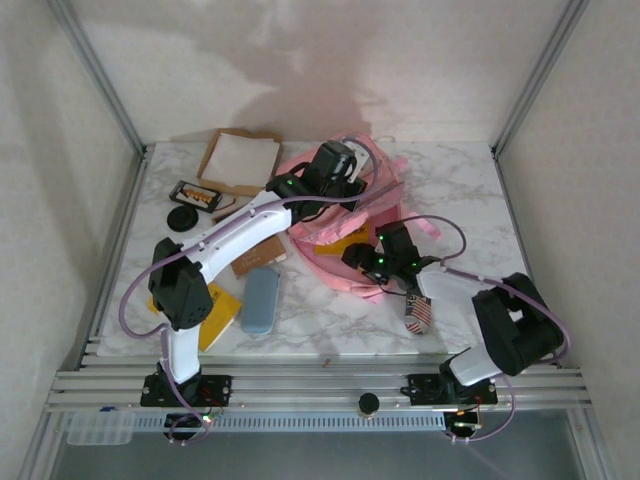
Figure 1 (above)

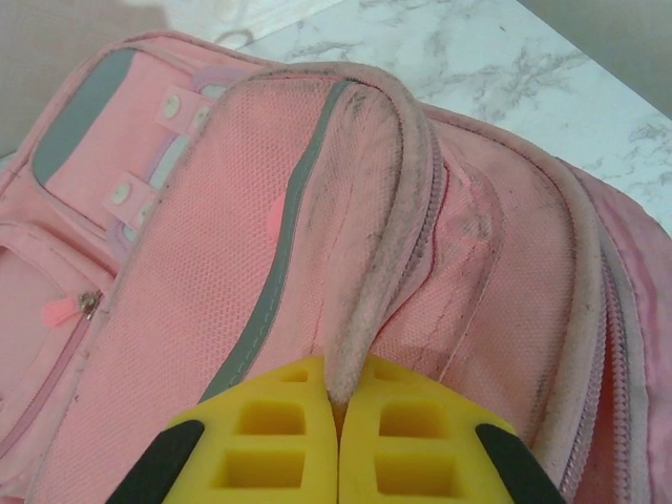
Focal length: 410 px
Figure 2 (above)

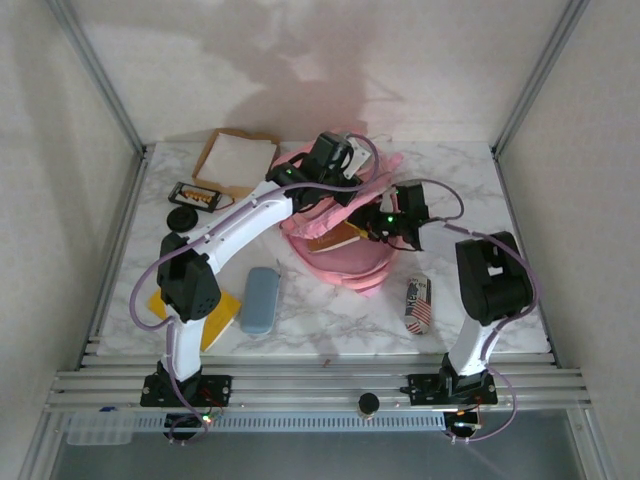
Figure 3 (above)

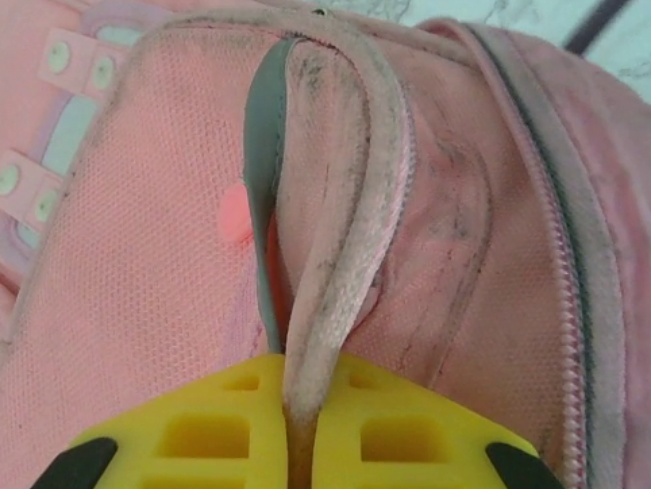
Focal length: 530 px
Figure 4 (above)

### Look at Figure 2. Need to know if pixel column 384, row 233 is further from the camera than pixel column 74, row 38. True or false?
False.

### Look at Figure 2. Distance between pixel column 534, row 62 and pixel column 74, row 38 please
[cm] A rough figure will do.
48

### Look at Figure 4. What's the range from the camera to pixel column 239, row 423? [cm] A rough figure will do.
7

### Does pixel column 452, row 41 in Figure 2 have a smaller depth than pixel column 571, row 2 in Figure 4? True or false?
False.

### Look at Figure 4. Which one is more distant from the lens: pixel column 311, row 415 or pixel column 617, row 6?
pixel column 617, row 6

